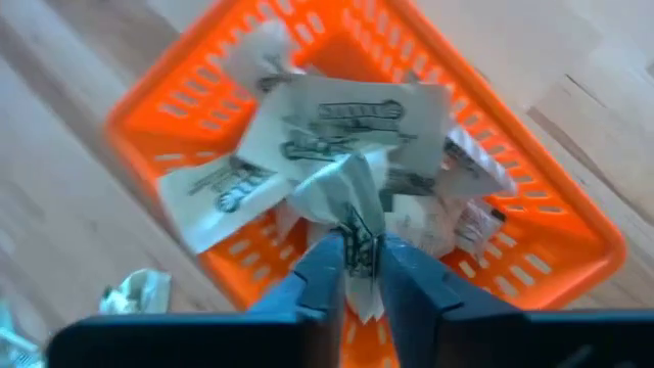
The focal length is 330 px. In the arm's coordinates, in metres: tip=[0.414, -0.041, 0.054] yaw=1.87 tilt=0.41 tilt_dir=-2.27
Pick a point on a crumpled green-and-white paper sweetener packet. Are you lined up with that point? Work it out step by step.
Crumpled green-and-white paper sweetener packet: at (353, 209)
Spot straight below the gripper: (368, 235)
Error right in the image ≈ -0.007 m
Error up in the image ≈ 0.009 m
Image right, in the arm's axes = (cos(yaw), sin(yaw)) = (cos(1.87), sin(1.87)) = (-0.295, 0.956)
Image up, in the arm's axes = (-sin(yaw), cos(yaw)) = (-0.956, -0.295)
Move = error right × image right + error up × image up = -0.007 × (-0.295, 0.956) + 0.009 × (-0.956, -0.295) = (-0.007, -0.009) m
Goal = tip + move = (0.414, -0.041) + (-0.007, -0.009) = (0.407, -0.050) m
Distance to move = √((-0.007)² + (-0.009)²) = 0.011 m
Lined up (within 0.02 m)? 0.011 < 0.02, so yes
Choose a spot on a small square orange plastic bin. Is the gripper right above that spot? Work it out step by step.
Small square orange plastic bin: at (154, 102)
Spot straight below the gripper: (368, 235)
Error right in the image ≈ -0.084 m
Error up in the image ≈ 0.050 m
Image right, in the arm's axes = (cos(yaw), sin(yaw)) = (cos(1.87), sin(1.87)) = (-0.295, 0.956)
Image up, in the arm's axes = (-sin(yaw), cos(yaw)) = (-0.956, -0.295)
Move = error right × image right + error up × image up = -0.084 × (-0.295, 0.956) + 0.050 × (-0.956, -0.295) = (-0.023, -0.095) m
Goal = tip + move = (0.414, -0.041) + (-0.023, -0.095) = (0.391, -0.136) m
Distance to move = √((-0.023)² + (-0.095)²) = 0.098 m
Lined up (within 0.02 m)? 0.098 ≥ 0.02, so no
